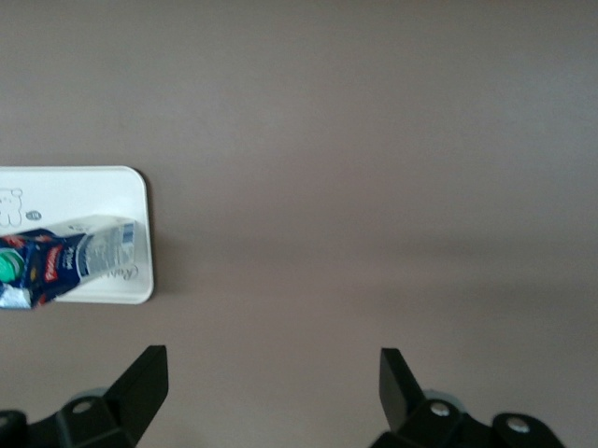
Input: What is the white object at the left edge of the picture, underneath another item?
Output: A white tray with rounded corners
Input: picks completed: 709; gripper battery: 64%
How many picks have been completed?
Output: 709 picks have been completed.
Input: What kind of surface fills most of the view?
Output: A plain, smooth greyish-beige surface
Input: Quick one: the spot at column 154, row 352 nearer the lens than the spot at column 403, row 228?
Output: yes
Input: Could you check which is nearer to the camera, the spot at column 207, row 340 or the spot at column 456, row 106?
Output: the spot at column 456, row 106
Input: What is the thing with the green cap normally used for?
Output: It is normally used for holding a drink.
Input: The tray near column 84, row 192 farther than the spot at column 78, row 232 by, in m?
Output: about 0.096m
